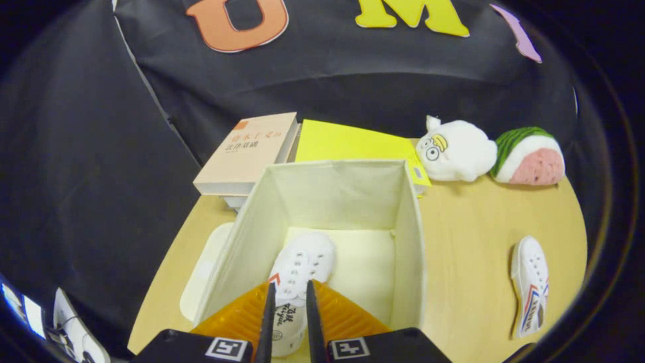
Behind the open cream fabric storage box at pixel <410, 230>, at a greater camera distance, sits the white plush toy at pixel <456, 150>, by 14.3 cm.
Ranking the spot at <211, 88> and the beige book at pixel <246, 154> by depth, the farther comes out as the spot at <211, 88>.
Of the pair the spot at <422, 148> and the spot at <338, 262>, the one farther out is the spot at <422, 148>.
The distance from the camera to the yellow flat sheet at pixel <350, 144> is 42.9 cm.
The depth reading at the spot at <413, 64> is 47.0 cm.
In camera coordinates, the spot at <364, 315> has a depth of 9.3 cm.
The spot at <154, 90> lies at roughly 50.7 cm from the camera.
